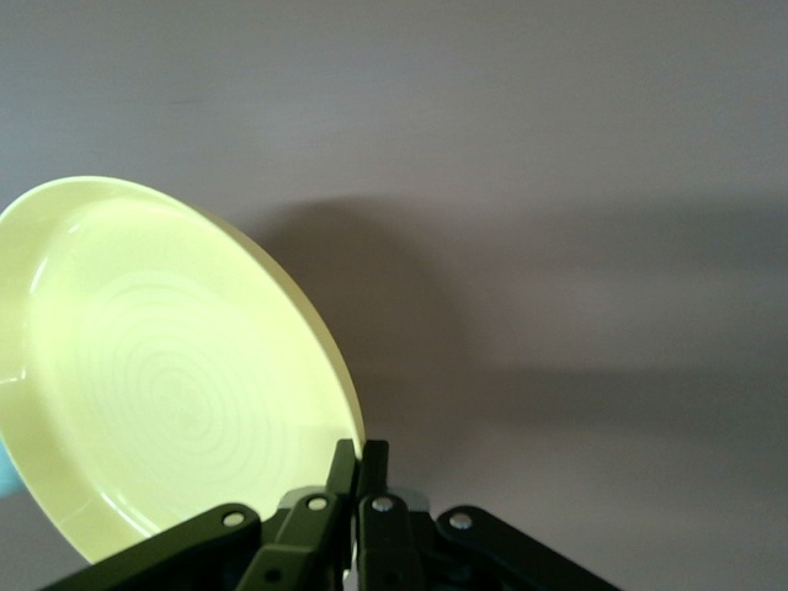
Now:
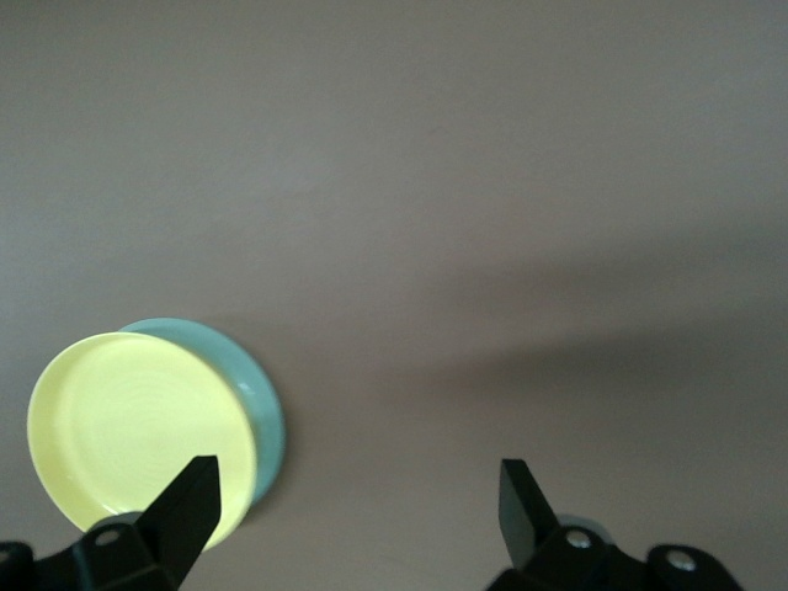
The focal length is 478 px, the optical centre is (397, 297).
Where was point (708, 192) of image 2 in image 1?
[503, 238]
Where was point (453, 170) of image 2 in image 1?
[192, 155]
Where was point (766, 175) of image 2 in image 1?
[585, 227]
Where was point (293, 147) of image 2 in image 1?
[17, 95]
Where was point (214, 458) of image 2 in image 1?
on the gripper
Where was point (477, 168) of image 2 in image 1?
[218, 156]
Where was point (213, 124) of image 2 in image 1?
out of view
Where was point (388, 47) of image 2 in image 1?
out of view
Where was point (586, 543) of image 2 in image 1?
on the gripper
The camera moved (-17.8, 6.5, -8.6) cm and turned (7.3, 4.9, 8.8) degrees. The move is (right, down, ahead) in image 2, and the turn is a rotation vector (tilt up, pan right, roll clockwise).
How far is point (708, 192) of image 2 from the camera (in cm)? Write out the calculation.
Match in image 1: (503, 238)
Lens distortion: small
With the camera's turn undone = (503, 238) rotated by (-7.3, -4.9, -8.8) degrees = (455, 287)
Parallax in x = 455 − 708 = -253 px
Pixels from centre = 455 − 397 = 58 px
Depth = (focal length × move right − pixels from centre × move ahead) ÷ parallax = (478 × (-17.8) − 58 × (-8.6)) ÷ (-253) = (-8508.4 − (-498.8)) ÷ (-253) = -8009.6 ÷ (-253) = 31.7 cm
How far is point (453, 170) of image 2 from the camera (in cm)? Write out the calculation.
Match in image 1: (192, 155)
Lens distortion: small
With the camera's turn undone = (192, 155) rotated by (-7.3, -4.9, -8.8) degrees = (132, 251)
Parallax in x = 132 − 453 = -321 px
Pixels from centre = 132 − 397 = -265 px
Depth = (focal length × move right − pixels from centre × move ahead) ÷ parallax = (478 × (-17.8) − (-265) × (-8.6)) ÷ (-321) = (-8508.4 − 2279) ÷ (-321) = -10787.4 ÷ (-321) = 33.6 cm
